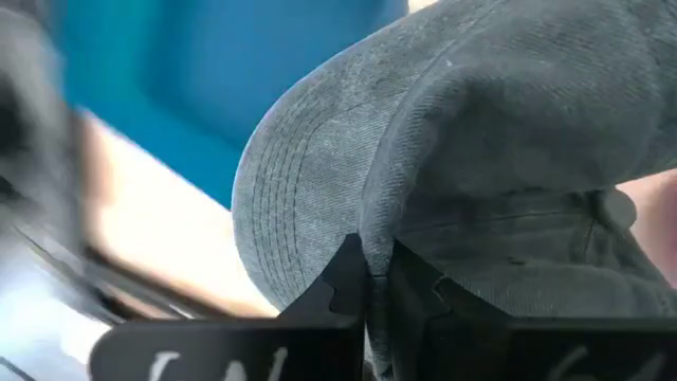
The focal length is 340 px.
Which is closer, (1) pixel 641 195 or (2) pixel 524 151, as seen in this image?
(2) pixel 524 151

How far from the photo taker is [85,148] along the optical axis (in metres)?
0.407

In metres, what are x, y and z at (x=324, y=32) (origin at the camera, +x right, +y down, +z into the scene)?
(-0.013, -0.123, 0.258)

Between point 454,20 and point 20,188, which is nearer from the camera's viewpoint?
point 454,20

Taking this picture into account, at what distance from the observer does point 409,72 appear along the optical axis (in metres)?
0.107

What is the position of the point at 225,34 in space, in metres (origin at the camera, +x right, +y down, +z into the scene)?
(-0.099, -0.136, 0.290)

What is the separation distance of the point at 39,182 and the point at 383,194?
47.6 cm

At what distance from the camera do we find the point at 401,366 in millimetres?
77

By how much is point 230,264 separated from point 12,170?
0.286 meters

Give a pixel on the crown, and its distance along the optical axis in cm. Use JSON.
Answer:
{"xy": [370, 249], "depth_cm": 8.9}

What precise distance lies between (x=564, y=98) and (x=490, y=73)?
28 millimetres

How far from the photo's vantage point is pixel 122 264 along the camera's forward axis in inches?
16.47

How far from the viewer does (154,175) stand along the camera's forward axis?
1.221ft

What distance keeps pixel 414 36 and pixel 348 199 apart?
0.056 metres

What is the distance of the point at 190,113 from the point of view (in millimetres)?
314

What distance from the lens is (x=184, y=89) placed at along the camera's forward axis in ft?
1.029

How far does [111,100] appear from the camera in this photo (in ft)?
1.037

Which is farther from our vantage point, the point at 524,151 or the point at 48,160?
the point at 48,160
